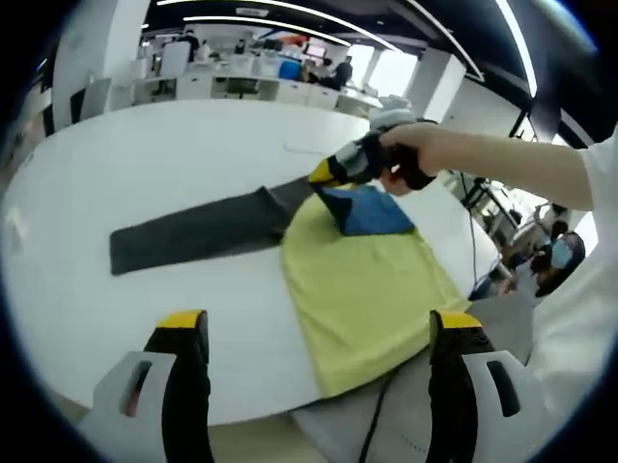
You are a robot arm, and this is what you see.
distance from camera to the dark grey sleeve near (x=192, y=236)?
roughly 28.0 centimeters
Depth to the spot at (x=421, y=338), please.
roughly 27.1 centimeters
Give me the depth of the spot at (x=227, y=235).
roughly 30.5 centimeters
